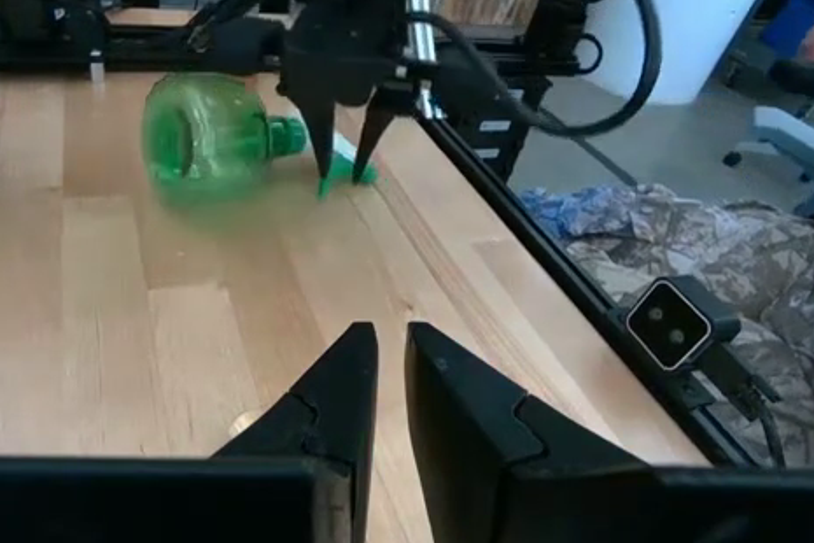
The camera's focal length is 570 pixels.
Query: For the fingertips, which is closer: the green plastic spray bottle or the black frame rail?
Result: green plastic spray bottle
